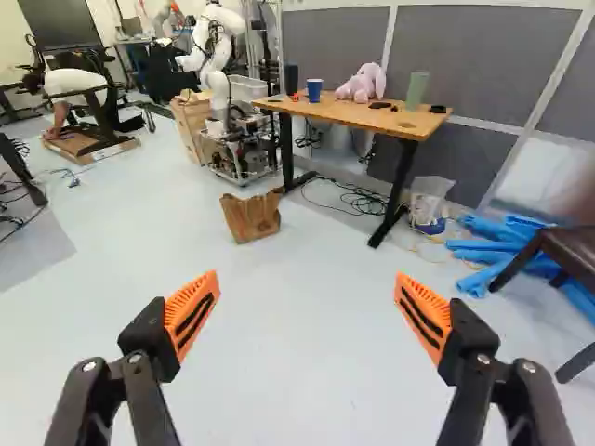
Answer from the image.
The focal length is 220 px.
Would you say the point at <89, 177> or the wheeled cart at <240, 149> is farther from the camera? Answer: point at <89, 177>
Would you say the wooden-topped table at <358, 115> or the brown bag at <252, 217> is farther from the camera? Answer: brown bag
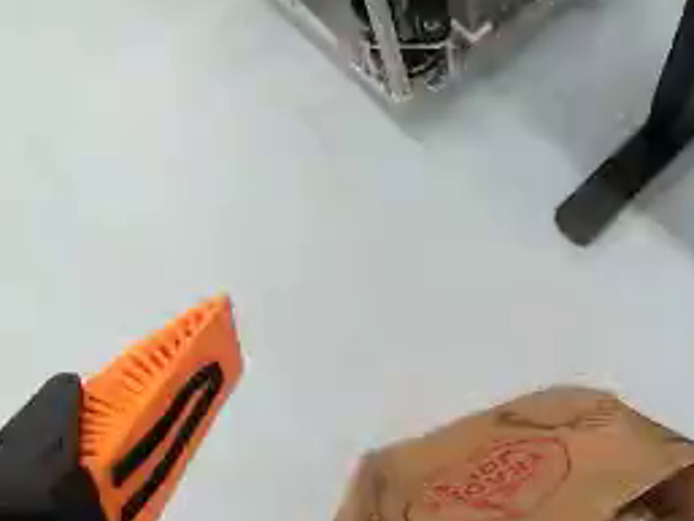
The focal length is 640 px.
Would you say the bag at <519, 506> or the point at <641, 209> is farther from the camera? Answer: point at <641, 209>
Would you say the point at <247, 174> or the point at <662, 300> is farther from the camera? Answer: point at <247, 174>
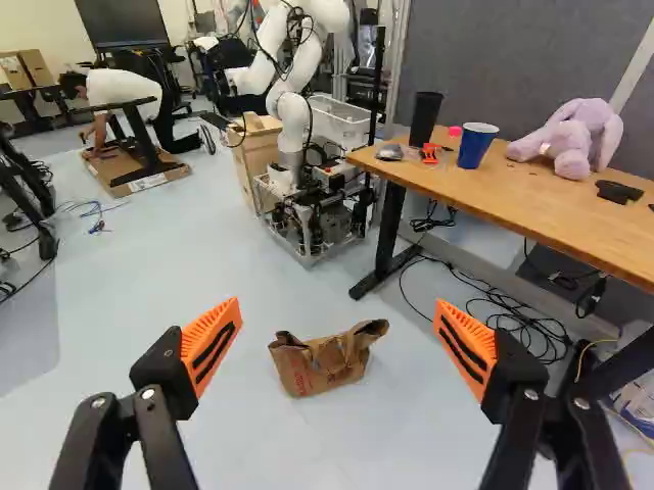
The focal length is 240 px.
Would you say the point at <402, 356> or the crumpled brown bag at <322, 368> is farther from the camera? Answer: point at <402, 356>
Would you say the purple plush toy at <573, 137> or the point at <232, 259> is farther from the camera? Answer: point at <232, 259>
